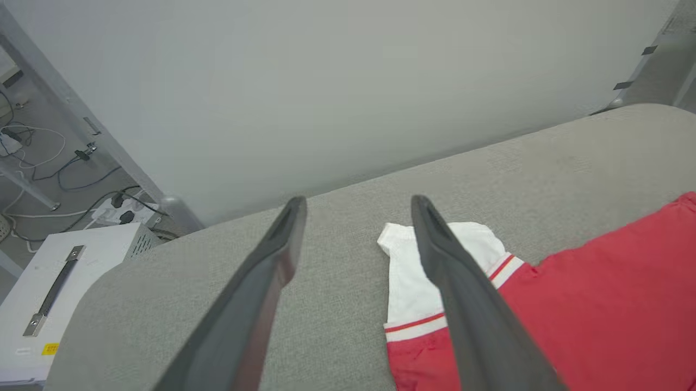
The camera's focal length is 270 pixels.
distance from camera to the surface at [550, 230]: 30.7 cm
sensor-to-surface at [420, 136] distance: 61.4 cm
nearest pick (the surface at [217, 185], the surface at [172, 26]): The surface at [172, 26]
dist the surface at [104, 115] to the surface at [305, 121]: 33.3 cm
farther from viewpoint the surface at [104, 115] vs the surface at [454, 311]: The surface at [104, 115]
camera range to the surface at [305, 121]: 51.7 cm
